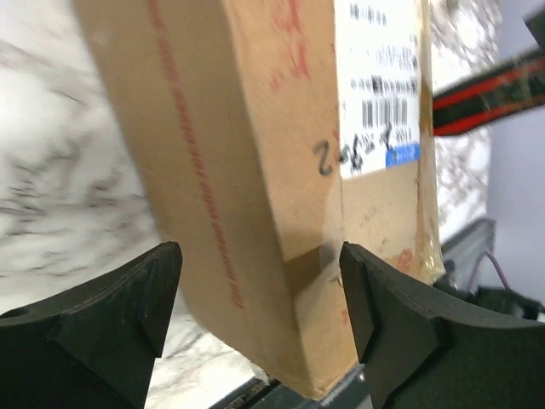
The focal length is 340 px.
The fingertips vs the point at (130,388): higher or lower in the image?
Higher
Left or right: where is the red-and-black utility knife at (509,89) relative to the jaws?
Right
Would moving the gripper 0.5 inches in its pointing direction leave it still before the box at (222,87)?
Yes
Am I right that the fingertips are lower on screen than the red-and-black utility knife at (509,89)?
Yes
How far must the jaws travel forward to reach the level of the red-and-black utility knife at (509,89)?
3.4 inches
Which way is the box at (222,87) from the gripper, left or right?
Left
